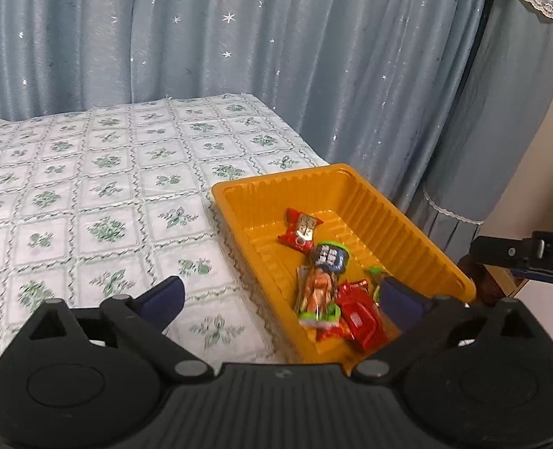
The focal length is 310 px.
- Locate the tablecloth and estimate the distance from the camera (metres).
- (83, 191), 0.41 m
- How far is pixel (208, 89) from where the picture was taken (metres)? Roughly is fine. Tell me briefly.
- Looks like 0.78 m.
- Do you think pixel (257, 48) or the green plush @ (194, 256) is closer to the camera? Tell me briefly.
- This image doesn't seem to have a green plush in it.
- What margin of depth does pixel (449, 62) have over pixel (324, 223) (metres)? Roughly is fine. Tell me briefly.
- It's 0.56 m deeper.
